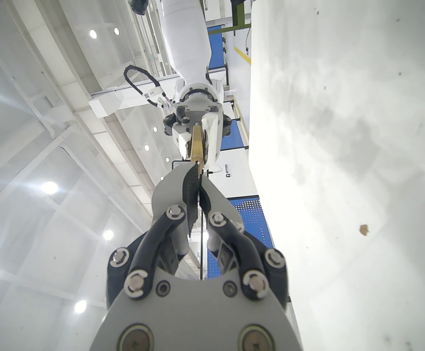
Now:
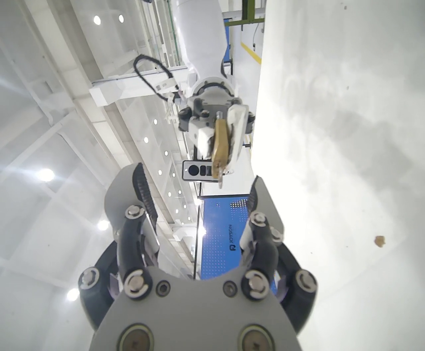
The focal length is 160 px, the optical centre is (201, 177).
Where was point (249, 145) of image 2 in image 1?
[248, 147]
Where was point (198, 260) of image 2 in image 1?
[204, 265]
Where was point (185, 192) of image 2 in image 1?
hidden
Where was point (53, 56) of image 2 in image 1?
[52, 71]
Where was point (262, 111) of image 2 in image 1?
[255, 112]
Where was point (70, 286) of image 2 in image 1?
[78, 298]
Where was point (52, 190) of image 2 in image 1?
[56, 203]
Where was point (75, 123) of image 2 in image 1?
[76, 135]
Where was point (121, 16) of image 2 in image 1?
[116, 28]
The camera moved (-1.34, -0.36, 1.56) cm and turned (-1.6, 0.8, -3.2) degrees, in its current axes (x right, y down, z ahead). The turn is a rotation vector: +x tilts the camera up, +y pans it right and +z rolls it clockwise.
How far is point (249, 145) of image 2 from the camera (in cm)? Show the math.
Same point in image 1: (248, 147)
Lens distortion: small
Corrected for the turn = (248, 147) rotated by (1.6, -0.8, 3.2) degrees = (248, 145)
Parallax in x = 248 - 249 = -1 px, too small to triangulate
Estimated depth ≈ 365.7 cm
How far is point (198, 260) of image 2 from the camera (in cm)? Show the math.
Same point in image 1: (204, 265)
Lens distortion: small
Corrected for the turn = (204, 265) rotated by (1.6, -0.8, 3.2) degrees = (197, 259)
Parallax in x = 197 - 198 = -1 px, too small to triangulate
Estimated depth ≈ 217.6 cm
